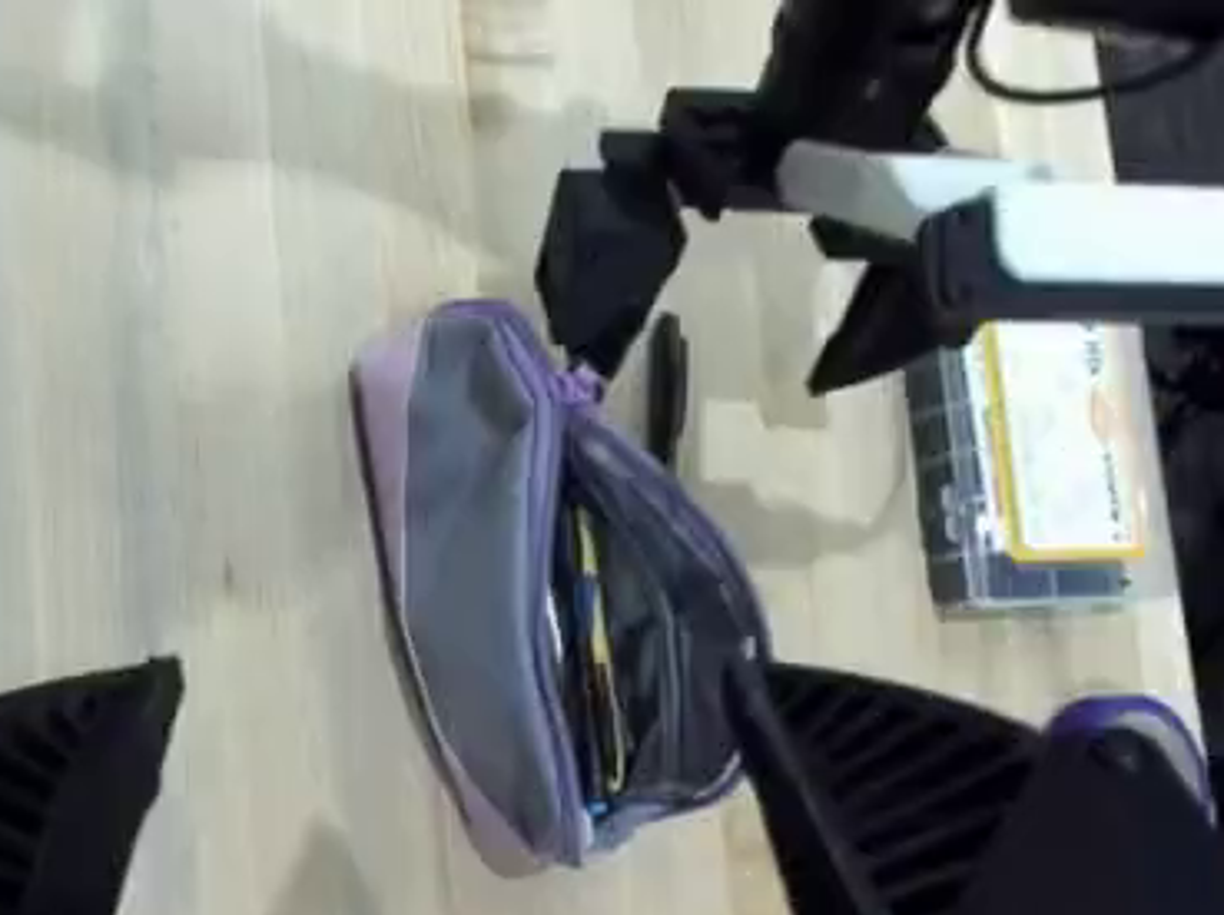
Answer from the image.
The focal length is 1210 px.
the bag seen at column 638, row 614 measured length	0.212 m
